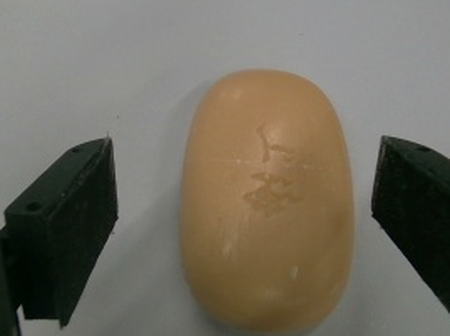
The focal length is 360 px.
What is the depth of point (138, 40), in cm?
16.7
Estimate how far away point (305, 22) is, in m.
0.173
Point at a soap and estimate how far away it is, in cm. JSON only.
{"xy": [268, 188], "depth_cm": 11.2}
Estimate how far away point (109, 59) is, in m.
0.162
